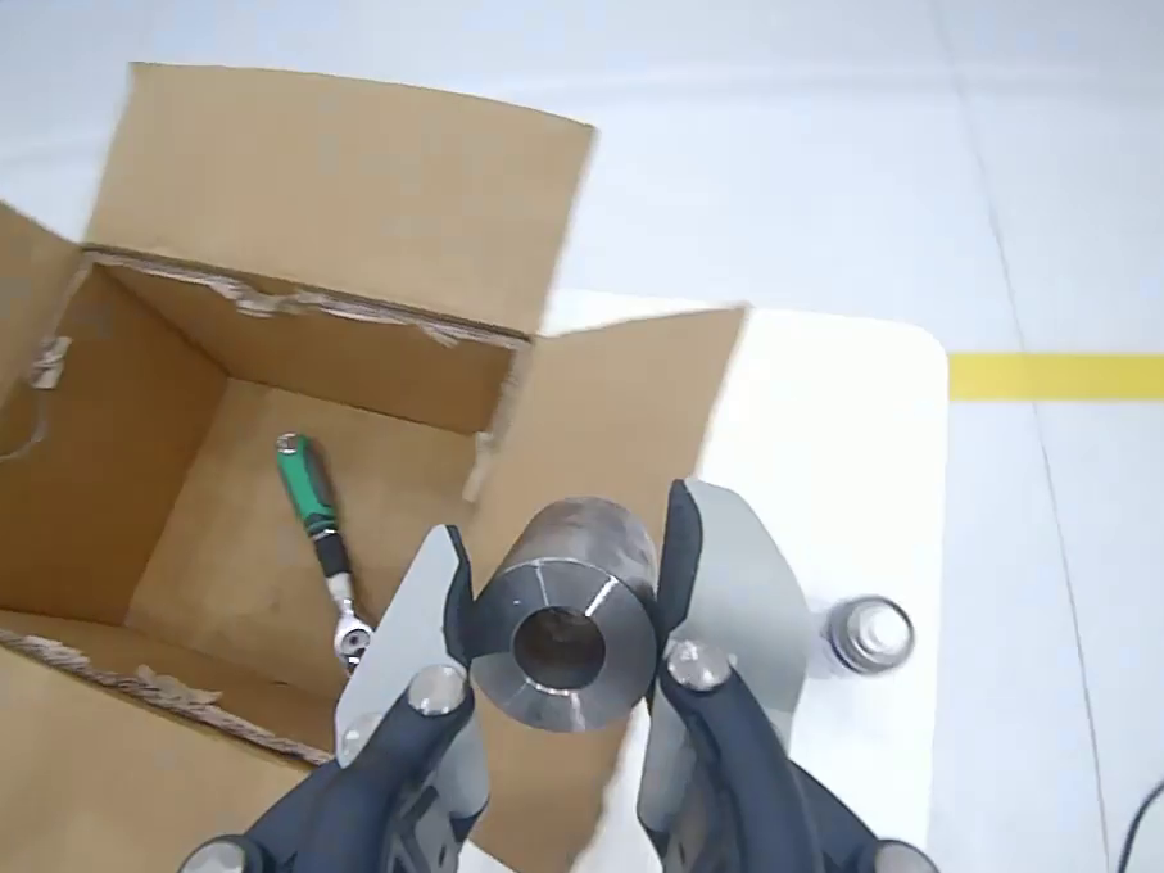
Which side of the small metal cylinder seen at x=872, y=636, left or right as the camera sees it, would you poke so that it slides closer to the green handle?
right
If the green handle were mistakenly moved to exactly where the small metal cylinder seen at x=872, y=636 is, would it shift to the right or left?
right
